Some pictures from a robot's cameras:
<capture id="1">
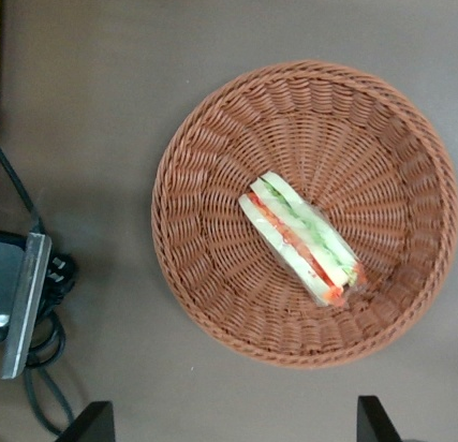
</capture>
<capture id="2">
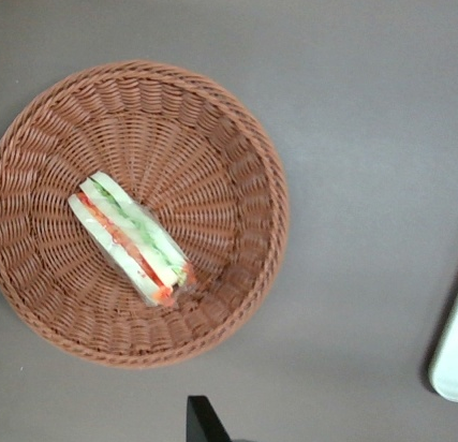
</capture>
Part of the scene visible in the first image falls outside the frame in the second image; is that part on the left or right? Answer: left
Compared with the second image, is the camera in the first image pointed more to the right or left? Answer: left
